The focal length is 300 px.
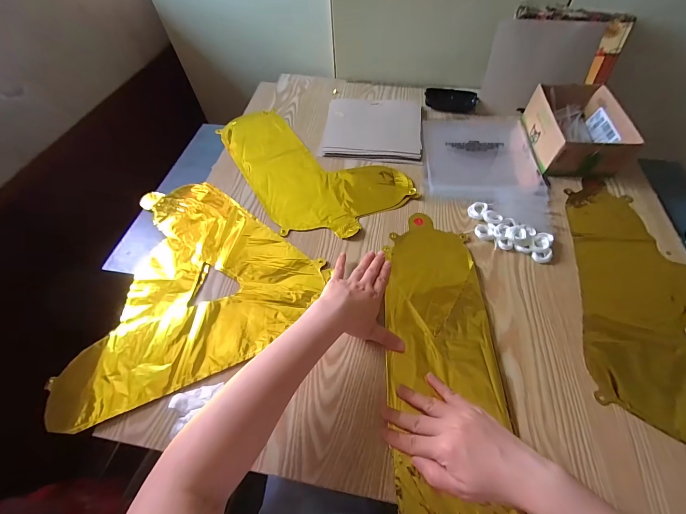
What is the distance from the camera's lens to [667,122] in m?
0.836

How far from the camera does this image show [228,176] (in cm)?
57.7

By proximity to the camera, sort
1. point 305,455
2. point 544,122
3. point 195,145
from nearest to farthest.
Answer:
point 305,455 → point 544,122 → point 195,145

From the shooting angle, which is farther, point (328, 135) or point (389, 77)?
point (389, 77)

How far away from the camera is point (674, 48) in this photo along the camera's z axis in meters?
0.774

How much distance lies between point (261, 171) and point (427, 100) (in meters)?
0.413

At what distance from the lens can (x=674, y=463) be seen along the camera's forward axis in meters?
0.313

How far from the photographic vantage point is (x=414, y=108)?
662 mm

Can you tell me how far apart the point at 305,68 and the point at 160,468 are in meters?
1.174

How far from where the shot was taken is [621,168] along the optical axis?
0.538m

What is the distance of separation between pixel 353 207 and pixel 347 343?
0.238 m

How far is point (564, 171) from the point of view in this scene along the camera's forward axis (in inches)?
20.86

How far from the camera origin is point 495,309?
0.411 metres

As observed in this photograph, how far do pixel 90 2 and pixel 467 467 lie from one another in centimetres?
126.8

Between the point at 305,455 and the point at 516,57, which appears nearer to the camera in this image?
the point at 305,455

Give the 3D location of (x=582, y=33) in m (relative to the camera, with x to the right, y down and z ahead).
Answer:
(0.464, -0.434, 0.576)

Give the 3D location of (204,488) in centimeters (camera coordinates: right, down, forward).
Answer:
(-10.7, 17.8, 22.9)

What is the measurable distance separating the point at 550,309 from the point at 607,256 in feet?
0.689

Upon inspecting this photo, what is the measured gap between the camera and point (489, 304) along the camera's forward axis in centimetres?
41.5

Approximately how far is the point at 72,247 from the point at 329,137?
80.1 cm

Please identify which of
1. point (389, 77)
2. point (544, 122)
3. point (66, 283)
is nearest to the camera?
point (544, 122)

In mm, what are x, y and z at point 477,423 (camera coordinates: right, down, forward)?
(136, 169, 303)

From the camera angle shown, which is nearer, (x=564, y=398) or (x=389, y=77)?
(x=564, y=398)
